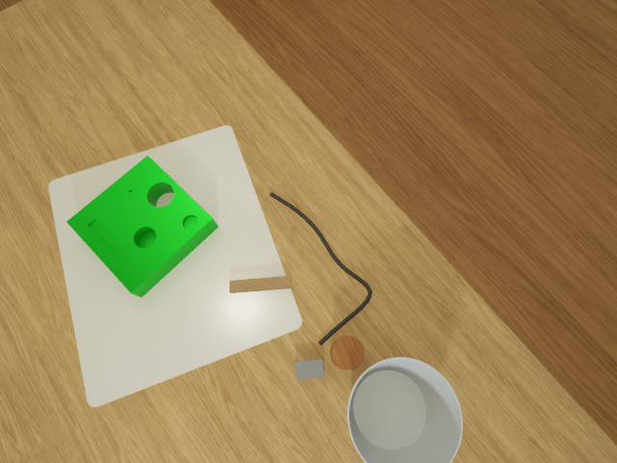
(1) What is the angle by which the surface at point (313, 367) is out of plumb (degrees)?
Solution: 90
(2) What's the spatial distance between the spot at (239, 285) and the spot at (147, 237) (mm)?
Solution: 154
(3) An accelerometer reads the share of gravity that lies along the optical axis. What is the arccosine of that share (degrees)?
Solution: 19
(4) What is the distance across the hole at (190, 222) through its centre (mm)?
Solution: 22
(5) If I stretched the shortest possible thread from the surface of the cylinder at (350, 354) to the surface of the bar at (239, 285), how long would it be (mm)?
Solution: 96
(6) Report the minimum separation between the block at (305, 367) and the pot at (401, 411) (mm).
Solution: 42
